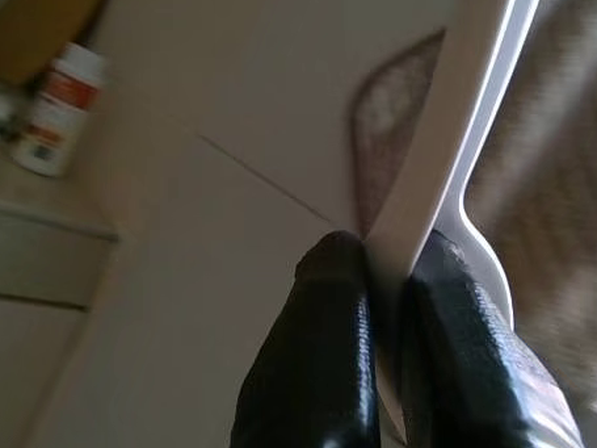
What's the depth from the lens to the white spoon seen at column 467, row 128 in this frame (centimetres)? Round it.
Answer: approximately 7 cm
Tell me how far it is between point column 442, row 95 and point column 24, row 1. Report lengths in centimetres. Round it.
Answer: approximately 92 cm
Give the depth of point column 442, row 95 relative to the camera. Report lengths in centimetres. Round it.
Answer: approximately 7 cm
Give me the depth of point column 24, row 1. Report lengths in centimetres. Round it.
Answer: approximately 82 cm
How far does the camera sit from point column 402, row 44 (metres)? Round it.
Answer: approximately 0.33 m
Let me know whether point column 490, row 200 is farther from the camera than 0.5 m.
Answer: no
